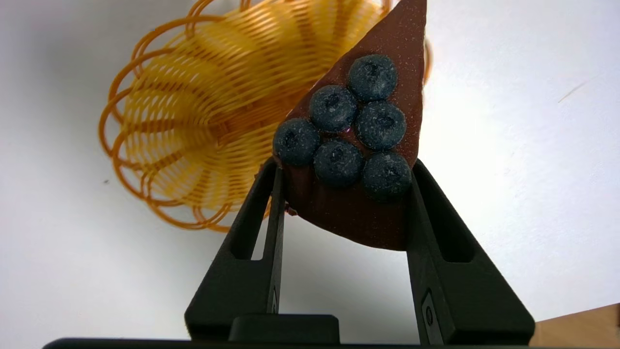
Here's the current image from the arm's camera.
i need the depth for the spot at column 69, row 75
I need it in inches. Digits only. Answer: 8.4
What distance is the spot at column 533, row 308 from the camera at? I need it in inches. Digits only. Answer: 10.5
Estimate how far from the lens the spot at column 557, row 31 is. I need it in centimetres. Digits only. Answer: 20.6
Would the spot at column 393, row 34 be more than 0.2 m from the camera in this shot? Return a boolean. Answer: False
